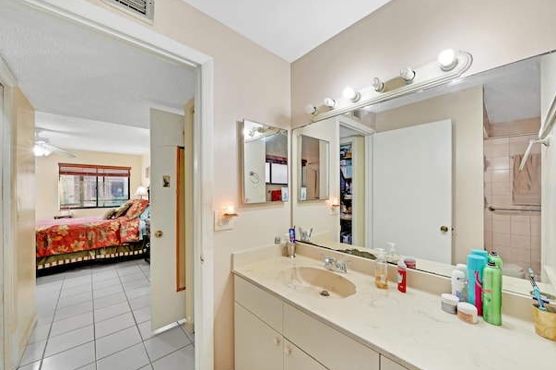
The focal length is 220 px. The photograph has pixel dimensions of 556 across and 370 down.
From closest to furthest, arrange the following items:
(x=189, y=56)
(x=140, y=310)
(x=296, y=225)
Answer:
(x=189, y=56)
(x=296, y=225)
(x=140, y=310)

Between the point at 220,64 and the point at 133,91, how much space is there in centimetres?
142

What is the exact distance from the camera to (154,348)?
76.5 inches

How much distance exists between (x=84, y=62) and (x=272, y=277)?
218cm

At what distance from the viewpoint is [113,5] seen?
1062mm

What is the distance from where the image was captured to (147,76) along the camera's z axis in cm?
199

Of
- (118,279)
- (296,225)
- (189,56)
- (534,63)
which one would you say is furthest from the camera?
(118,279)

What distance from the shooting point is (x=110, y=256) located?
410 centimetres

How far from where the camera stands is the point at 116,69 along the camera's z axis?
1.90m

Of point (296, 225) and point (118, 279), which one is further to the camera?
point (118, 279)

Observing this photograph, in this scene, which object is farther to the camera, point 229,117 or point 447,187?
point 229,117

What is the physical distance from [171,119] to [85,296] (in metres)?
2.57

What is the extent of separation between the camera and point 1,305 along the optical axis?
1586mm

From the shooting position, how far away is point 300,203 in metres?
1.85

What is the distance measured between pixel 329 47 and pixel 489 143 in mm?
1176

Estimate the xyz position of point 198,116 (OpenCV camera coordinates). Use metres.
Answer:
(-0.49, -0.42, 1.39)

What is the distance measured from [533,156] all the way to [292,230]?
135cm

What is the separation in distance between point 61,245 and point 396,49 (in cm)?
508

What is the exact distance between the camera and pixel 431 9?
114 centimetres

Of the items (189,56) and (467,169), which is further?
(189,56)

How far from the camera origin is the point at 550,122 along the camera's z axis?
2.66 ft

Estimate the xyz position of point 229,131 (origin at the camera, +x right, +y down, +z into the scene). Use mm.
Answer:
(-326, -359, 1503)

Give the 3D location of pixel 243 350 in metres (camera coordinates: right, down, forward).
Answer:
(-0.21, 1.02, 1.38)
